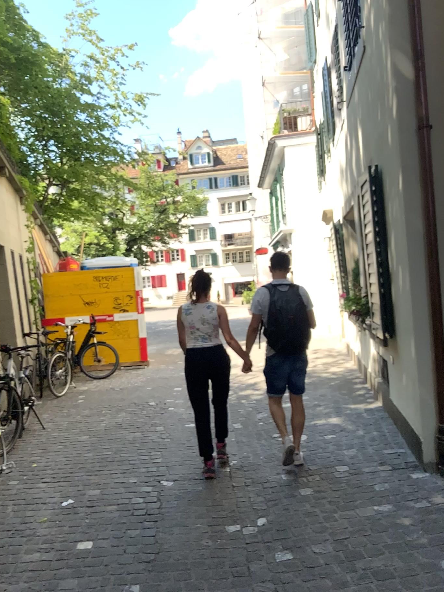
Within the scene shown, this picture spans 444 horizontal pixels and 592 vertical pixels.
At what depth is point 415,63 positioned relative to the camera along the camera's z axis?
364cm

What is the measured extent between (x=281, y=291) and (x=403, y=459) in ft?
5.34

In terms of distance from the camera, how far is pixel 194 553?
9.77 ft

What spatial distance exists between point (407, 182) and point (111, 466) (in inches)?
132

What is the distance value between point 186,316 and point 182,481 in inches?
51.9

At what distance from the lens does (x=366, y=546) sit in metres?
2.88

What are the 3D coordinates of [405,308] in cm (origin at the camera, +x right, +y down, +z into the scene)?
(141, 10, 401)

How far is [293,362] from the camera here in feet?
13.8

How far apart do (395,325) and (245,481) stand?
1778mm

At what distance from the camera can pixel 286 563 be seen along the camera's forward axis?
2.81 meters

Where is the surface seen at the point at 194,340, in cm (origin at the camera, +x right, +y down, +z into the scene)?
(-23, 37, 433)

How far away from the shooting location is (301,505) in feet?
11.5

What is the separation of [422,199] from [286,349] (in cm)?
150

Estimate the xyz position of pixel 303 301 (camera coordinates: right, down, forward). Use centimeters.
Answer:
(64, 4, 412)

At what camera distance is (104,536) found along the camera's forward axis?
323cm

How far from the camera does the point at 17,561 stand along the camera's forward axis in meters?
2.97

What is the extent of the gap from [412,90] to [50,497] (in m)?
3.96

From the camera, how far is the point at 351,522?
3182mm
